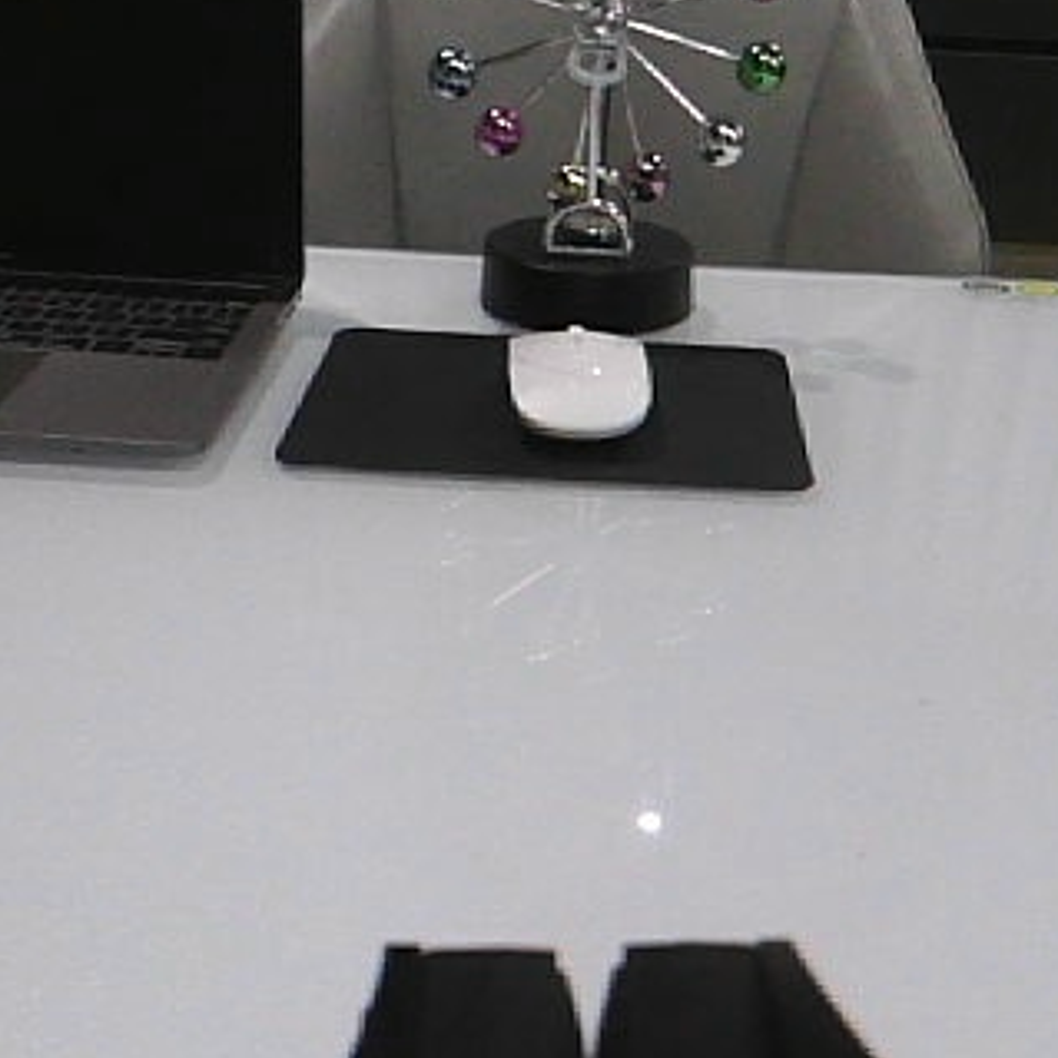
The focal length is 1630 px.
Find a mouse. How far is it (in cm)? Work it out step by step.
Location: (578, 383)
Edge pixels: (509, 383), (648, 383)
Apparent span = 648 − 509 = 139 px
Real span ≈ 5.6 cm
Distance from the camera = focal length × real span / apparent span = 1630 × 5.6 / 139 = 65.7 cm
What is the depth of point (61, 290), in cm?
76.3
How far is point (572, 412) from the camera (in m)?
0.635
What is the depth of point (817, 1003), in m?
0.107
